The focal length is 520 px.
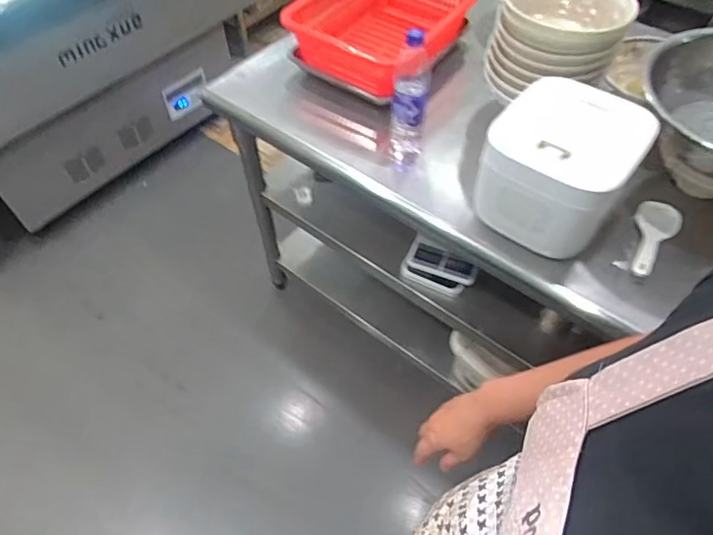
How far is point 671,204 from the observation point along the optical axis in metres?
0.896

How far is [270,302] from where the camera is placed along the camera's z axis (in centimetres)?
174.1

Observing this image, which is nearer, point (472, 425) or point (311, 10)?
point (472, 425)

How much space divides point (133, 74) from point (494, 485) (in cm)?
186.9

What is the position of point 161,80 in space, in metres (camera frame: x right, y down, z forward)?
(-0.732, -0.704, 1.951)

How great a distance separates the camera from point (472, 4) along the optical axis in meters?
1.145

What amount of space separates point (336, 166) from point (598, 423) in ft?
2.616

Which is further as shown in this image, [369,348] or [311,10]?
[369,348]

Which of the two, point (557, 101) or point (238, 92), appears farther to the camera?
point (238, 92)

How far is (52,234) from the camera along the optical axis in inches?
78.27

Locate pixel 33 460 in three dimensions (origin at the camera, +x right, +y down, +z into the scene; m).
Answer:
(-0.970, 0.580, 1.555)

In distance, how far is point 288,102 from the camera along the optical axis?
3.614 feet

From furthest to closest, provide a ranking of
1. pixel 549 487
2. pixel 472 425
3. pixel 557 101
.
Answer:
pixel 557 101
pixel 472 425
pixel 549 487

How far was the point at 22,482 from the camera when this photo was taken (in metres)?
1.500

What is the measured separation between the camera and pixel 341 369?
1.714 meters

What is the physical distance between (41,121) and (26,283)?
2.070 feet

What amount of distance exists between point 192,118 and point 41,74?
24.28 inches

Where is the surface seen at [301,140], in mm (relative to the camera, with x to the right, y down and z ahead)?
(-111, -255, 1044)

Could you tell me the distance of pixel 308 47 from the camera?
106.7 centimetres

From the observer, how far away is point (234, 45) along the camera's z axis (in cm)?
256.9

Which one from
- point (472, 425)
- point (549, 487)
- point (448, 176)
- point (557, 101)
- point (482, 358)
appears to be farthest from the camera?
point (482, 358)

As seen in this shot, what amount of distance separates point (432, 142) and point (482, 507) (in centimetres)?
75.5

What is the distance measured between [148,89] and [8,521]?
1.443 m
